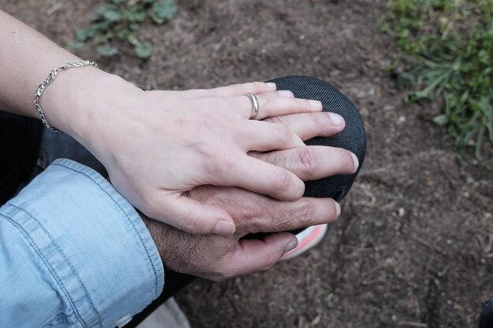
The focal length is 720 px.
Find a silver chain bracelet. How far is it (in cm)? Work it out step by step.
Location: (50, 82)
Opposite edges: (38, 113), (77, 61)
Size in the image = √((77 − 38)² + (113 − 61)²) = 65 px
Physical size ≈ 5.2 cm
Depth = focal length × physical size / size in the image = 720 × 5.2 / 65 = 57.6 cm
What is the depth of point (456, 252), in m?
0.783
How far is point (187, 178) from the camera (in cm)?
54.8
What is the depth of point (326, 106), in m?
0.613
